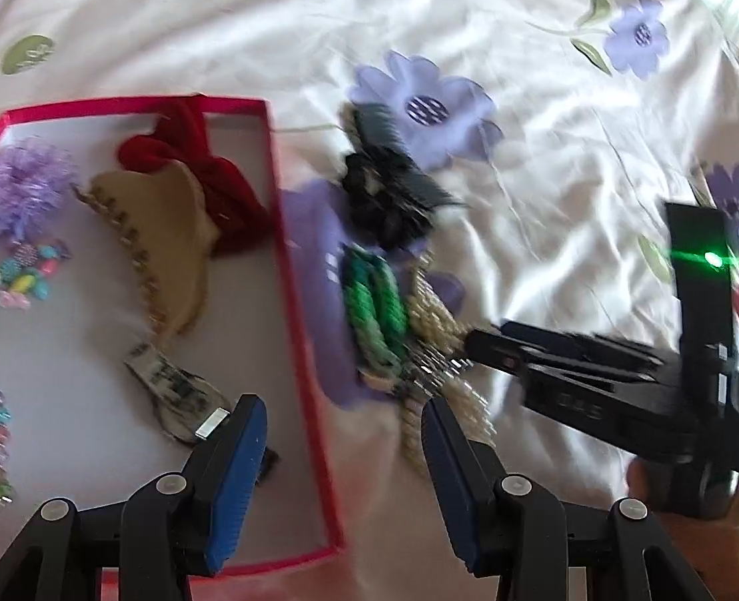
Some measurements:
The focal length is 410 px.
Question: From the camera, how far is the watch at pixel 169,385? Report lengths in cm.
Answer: 15.9cm

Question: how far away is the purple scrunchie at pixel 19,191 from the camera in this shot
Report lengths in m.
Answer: 0.163m

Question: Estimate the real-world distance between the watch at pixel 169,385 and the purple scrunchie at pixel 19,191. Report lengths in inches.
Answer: 5.8in

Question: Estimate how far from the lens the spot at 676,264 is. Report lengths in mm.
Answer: 129mm

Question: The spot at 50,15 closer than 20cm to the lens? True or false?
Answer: false

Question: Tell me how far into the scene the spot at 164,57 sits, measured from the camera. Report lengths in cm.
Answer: 27.6cm

